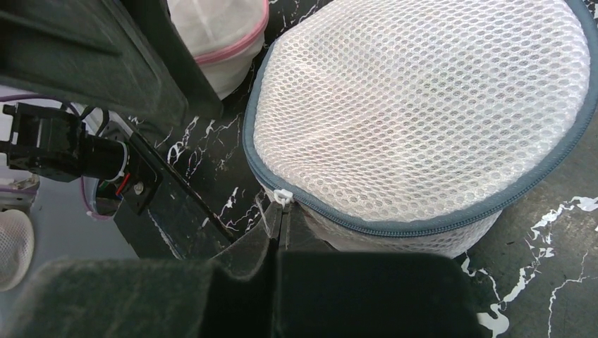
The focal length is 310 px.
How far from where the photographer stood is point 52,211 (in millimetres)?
596

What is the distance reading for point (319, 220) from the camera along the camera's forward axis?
0.442 feet

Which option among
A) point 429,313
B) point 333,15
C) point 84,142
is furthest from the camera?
point 84,142

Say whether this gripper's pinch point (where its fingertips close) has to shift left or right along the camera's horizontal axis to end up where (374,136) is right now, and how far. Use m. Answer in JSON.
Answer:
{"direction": "right", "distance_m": 0.042}

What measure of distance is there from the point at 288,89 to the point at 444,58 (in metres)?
0.079

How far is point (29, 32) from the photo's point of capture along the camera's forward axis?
11.3 cm

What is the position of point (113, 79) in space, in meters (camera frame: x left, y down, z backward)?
(0.074, -0.037, -0.121)

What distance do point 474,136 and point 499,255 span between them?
13.5cm

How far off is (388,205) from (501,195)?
4.0cm

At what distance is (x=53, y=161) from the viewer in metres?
0.373

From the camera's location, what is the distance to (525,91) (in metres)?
0.120

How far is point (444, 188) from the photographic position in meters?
0.118

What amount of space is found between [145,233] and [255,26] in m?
0.312

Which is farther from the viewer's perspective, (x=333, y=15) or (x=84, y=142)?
(x=84, y=142)

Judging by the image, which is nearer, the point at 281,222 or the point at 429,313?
the point at 429,313

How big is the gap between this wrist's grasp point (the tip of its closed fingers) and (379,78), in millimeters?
80

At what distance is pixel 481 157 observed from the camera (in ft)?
0.389

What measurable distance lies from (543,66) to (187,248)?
0.375m

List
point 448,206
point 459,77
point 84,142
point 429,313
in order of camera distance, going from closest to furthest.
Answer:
point 429,313 < point 448,206 < point 459,77 < point 84,142

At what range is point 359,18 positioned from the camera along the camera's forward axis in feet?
0.541

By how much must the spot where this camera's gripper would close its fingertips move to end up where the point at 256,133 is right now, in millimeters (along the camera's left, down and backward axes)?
(15, -38, -10)

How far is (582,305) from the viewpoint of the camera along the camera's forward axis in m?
0.187

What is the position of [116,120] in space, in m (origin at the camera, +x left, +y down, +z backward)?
(0.318, -0.091, -0.527)

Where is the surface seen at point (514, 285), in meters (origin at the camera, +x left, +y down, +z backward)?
(-0.146, 0.077, -0.206)

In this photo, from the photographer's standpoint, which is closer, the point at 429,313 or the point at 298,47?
the point at 429,313

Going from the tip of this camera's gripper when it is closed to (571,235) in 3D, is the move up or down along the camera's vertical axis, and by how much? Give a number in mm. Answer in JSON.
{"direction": "down", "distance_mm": 24}

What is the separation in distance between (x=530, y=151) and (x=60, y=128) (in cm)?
47.3
